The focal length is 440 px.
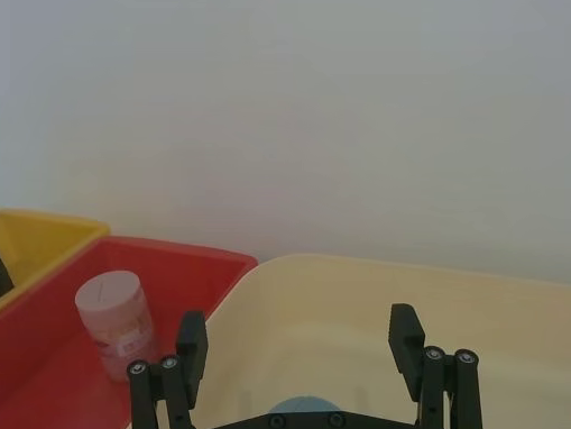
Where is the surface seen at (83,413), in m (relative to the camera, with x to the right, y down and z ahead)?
(-0.151, 0.149, 0.321)

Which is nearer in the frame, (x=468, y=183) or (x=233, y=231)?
(x=468, y=183)

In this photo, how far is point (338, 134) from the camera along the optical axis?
0.348 metres

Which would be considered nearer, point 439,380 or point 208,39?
point 439,380

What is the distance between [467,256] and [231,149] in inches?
8.70

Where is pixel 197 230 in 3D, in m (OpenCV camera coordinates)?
(-0.092, 0.017, 0.464)

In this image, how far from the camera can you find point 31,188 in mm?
531

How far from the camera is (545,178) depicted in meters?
0.317

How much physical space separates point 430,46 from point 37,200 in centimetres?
47.9

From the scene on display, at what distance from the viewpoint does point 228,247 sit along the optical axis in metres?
0.456

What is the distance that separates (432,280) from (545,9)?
0.178m

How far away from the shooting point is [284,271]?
0.334m

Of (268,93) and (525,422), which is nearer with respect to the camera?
(525,422)

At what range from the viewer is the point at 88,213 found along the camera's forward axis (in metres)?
0.515

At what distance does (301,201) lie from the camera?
0.396 metres

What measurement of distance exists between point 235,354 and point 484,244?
21.3 centimetres

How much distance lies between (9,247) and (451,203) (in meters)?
0.461

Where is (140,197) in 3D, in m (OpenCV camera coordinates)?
(-0.157, -0.019, 0.475)

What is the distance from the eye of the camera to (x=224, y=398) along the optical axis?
297 mm

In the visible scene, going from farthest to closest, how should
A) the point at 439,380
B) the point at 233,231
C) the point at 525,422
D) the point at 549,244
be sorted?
the point at 233,231 → the point at 549,244 → the point at 525,422 → the point at 439,380

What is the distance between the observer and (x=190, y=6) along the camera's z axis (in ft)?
1.137

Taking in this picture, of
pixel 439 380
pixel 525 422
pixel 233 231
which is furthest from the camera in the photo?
pixel 233 231

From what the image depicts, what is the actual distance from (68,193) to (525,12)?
47.8 cm
